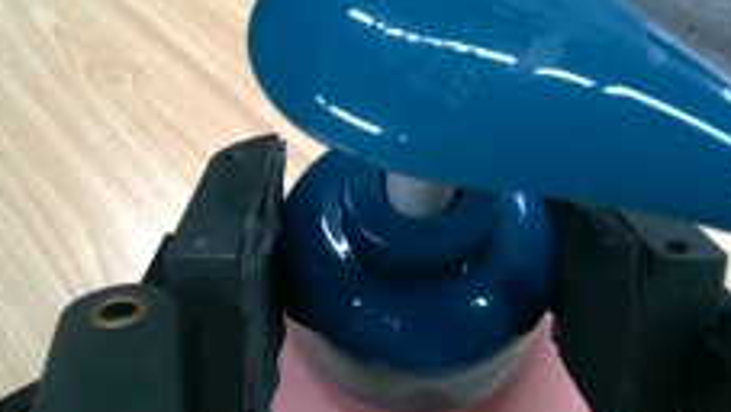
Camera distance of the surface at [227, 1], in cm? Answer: 40.7 cm
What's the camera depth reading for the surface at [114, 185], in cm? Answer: 33.8 cm
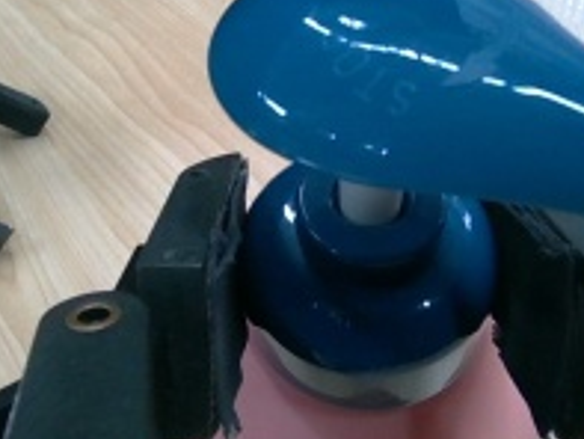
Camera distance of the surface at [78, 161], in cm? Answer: 37.3 cm
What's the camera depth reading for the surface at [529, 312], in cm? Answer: 8.2 cm
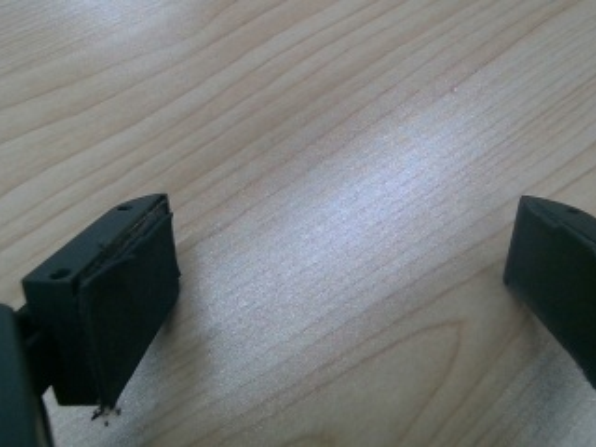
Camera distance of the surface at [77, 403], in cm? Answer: 6.5 cm
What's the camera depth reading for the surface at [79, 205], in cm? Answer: 11.4 cm
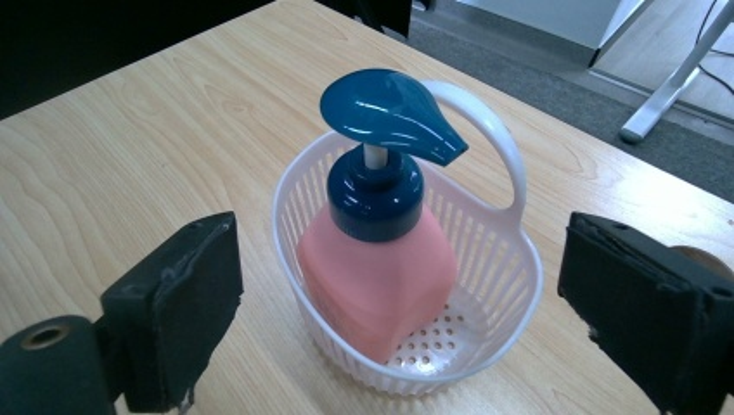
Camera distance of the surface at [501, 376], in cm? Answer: 22.2 cm
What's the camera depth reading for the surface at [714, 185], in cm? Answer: 107.5 cm
